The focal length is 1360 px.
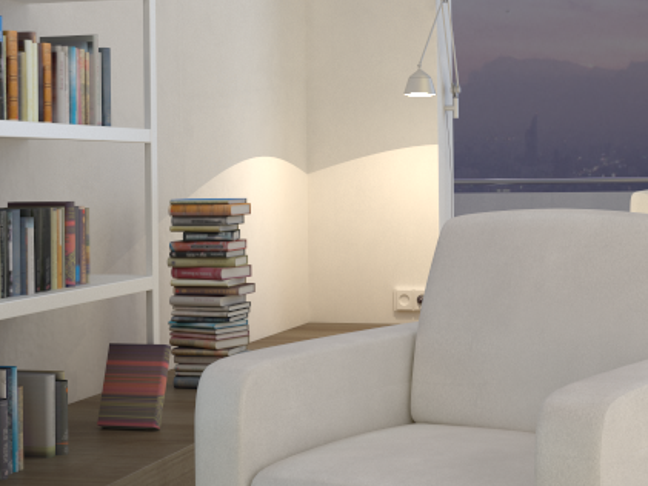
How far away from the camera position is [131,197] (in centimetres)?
524

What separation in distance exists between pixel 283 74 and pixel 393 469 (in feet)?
14.6

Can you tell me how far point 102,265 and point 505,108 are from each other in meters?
9.81

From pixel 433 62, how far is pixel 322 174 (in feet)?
2.73

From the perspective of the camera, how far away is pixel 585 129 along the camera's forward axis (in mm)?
14706

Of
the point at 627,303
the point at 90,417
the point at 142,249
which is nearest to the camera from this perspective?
the point at 627,303

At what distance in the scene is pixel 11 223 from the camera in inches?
145

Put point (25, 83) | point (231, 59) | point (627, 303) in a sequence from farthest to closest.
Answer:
point (231, 59)
point (25, 83)
point (627, 303)

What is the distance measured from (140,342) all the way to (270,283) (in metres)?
1.43

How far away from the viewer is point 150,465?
3.77 metres

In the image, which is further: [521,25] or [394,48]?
[521,25]

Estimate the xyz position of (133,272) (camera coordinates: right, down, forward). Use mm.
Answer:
(-724, 111, 5261)

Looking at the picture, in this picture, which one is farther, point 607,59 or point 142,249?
point 607,59

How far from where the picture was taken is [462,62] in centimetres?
1411

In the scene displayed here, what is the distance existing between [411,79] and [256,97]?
0.75 meters

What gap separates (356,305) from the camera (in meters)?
7.15

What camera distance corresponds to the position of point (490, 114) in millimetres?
14259

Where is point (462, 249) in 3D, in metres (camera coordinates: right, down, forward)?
(0.32, 0.02, 3.15)

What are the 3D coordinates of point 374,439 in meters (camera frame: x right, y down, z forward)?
(0.11, 0.41, 2.89)

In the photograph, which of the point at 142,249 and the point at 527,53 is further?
the point at 527,53

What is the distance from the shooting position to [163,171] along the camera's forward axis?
551cm

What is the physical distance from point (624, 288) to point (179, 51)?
3.16m

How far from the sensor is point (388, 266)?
708 centimetres
